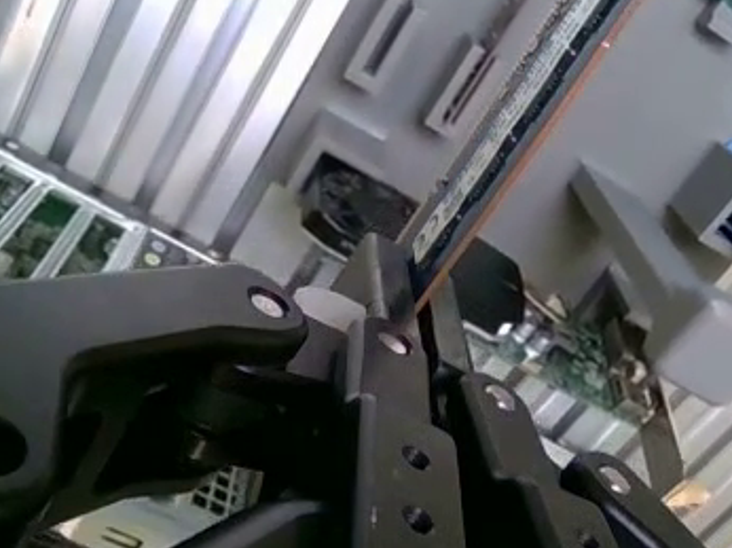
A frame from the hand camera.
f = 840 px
Of the point at column 47, row 371 and the ram at column 544, row 75, the shallower in depth is the point at column 47, row 371.
The distance separating the ram at column 544, row 75 and the point at column 227, row 121 is roughly 235 mm.
The nearer to the camera, of the point at column 85, row 117 and the point at column 13, row 447, is the point at column 13, row 447.
From the viewpoint of this photo, the point at column 227, row 121 is 348 mm away.
In this image, the depth of the point at column 538, row 307 is roughly 338 mm.
Looking through the camera, the point at column 669, row 312 is about 252 mm away.
Measured in 3D, the distance from the point at column 584, row 20 to the point at column 538, row 307 is 220 mm.
From the look of it, the point at column 584, row 20 is 127 mm from the camera.
